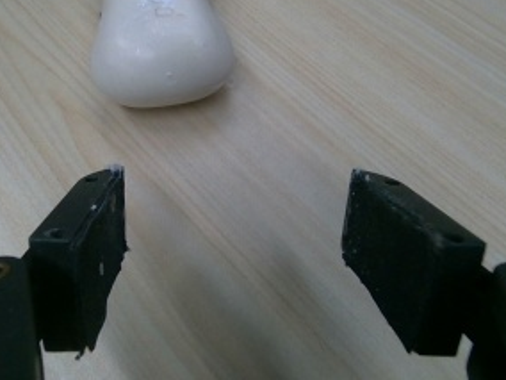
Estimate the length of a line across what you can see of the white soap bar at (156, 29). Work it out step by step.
True span ≈ 4.5 cm
Edges: (98, 29), (223, 29)
Span in the image = 223 - 98 = 125 px
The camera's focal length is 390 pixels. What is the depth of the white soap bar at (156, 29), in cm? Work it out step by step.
Depth = focal length · true span / span in the image = 390 · 4.5 / 125 = 14.0 cm
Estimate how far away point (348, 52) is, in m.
0.165
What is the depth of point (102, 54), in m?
0.135
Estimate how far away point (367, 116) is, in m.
0.153
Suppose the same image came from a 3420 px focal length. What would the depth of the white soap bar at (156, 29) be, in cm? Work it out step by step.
Depth = focal length · true span / span in the image = 3420 · 4.5 / 125 = 123.1 cm
